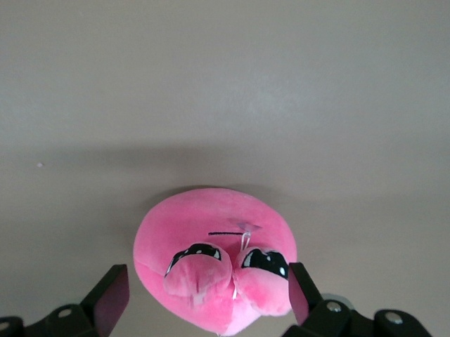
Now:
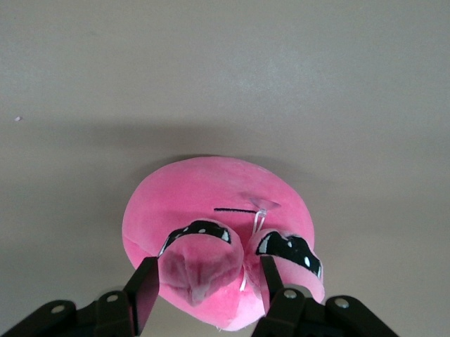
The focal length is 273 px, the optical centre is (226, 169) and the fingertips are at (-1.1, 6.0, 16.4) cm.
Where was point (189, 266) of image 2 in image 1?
[190, 279]
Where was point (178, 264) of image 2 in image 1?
[181, 279]
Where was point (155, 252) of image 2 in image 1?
[163, 271]
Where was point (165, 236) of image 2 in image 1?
[170, 258]
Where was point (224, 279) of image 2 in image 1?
[217, 288]
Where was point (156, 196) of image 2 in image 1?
[161, 226]
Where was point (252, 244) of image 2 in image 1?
[239, 260]
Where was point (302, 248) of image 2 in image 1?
[279, 260]
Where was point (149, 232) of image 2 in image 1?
[157, 255]
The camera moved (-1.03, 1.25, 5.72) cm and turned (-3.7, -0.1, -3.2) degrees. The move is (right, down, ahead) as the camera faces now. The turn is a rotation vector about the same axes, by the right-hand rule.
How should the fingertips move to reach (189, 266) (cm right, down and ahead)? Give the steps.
Match in image 1: (190, 279)
Lens distortion: small
Corrected for the turn = (190, 279) rotated by (3.7, 0.1, 3.2) degrees = (186, 257)
Disparity in y = 257 − 266 = -9 px, too small to triangulate
Depth ≈ 15.7 cm
Right of the camera = (x − centre x) × depth ÷ focal length = (189 − 226) × 15.7 ÷ 273 = -2.1 cm
Down from the camera = (y − centre y) × depth ÷ focal length = (266 − 169) × 15.7 ÷ 273 = 5.6 cm
From the fingertips = (right, down, depth) − fingertips = (-2.1, 5.6, 15.7) − (-1.1, 6.0, 16.4) = (-1.0, -0.4, -0.7) cm
Between the fingers? yes
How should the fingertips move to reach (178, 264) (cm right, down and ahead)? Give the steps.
Match in image 1: (181, 279)
Lens distortion: small
Corrected for the turn = (181, 279) rotated by (3.7, 0.1, 3.2) degrees = (177, 256)
Disparity in y = 256 − 264 = -8 px, too small to triangulate
Depth ≈ 15.8 cm
Right of the camera = (x − centre x) × depth ÷ focal length = (178 − 226) × 15.8 ÷ 273 = -2.8 cm
Down from the camera = (y − centre y) × depth ÷ focal length = (264 − 169) × 15.8 ÷ 273 = 5.5 cm
From the fingertips = (right, down, depth) − fingertips = (-2.8, 5.5, 15.8) − (-1.1, 6.0, 16.4) = (-1.7, -0.5, -0.6) cm
Between the fingers? yes
